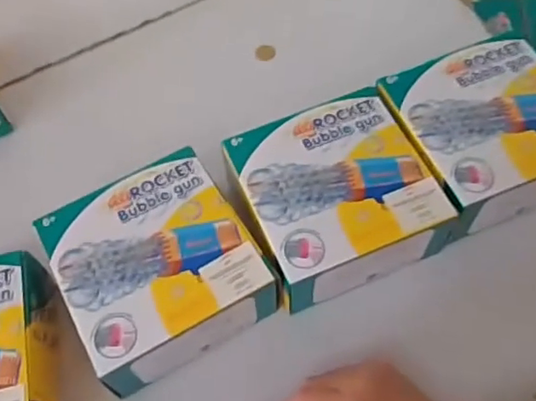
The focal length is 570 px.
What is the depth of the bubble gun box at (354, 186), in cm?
53.6
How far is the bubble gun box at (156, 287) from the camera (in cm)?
51.5
